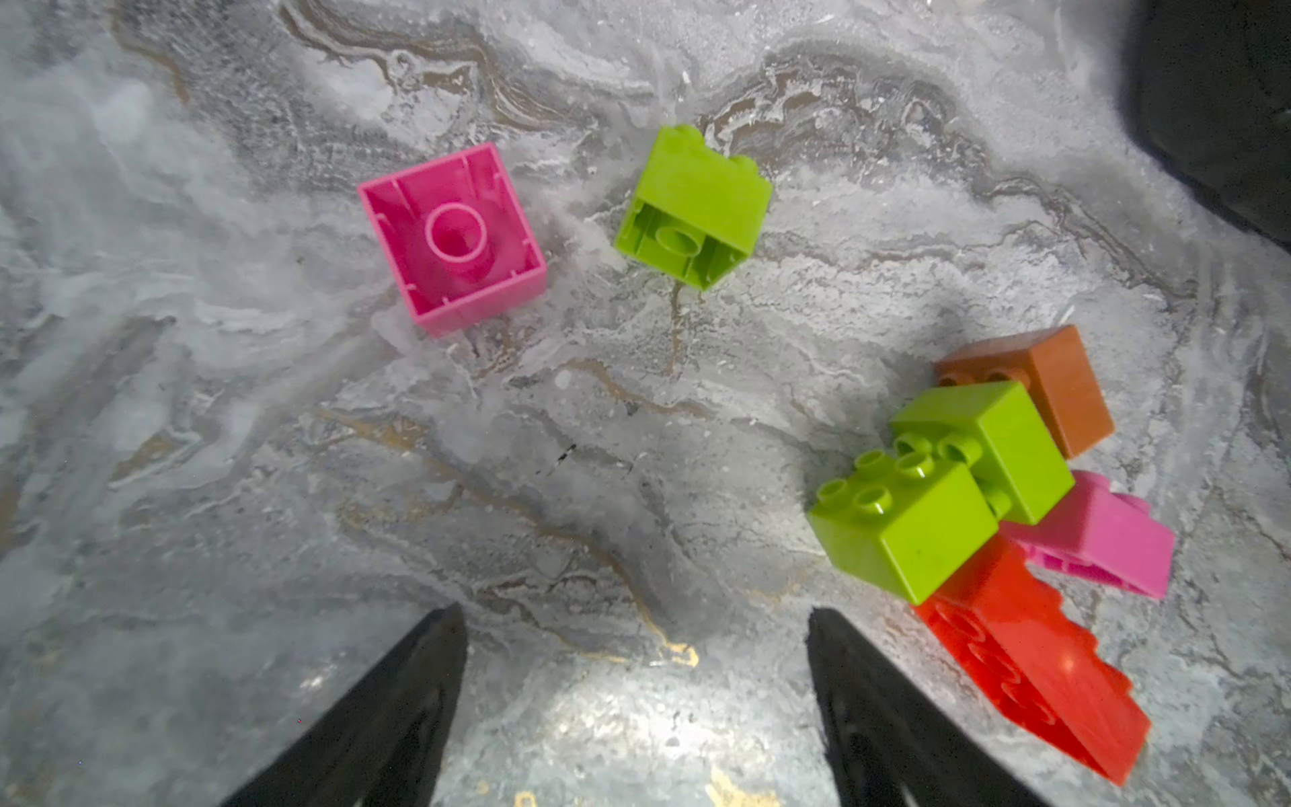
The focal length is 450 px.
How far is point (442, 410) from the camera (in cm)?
12.0
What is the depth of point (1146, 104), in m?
0.181
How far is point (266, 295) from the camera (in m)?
0.114
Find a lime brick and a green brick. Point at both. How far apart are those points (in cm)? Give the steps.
Lime brick: pixel (692, 225), depth: about 10.7 cm
Green brick: pixel (979, 424), depth: about 11.9 cm
Difference across the image: about 9.0 cm
Depth difference = 11.9 - 10.7 = 1.2 cm
Straight-line distance = sqrt(difference across the image^2 + depth difference^2) = sqrt(9.0^2 + 1.2^2) = 9.1 cm
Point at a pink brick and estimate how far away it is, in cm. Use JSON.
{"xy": [1096, 539], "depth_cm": 12.4}
